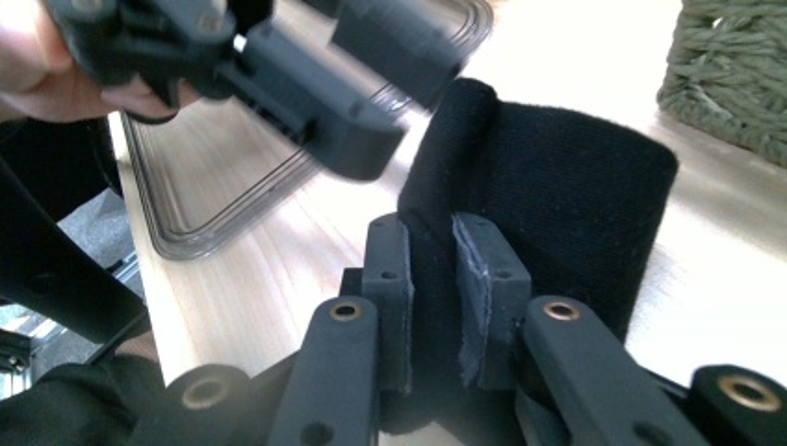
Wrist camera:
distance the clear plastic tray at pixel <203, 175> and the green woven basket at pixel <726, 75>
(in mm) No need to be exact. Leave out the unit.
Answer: 219
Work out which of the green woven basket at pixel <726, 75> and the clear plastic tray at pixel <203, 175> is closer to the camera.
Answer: green woven basket
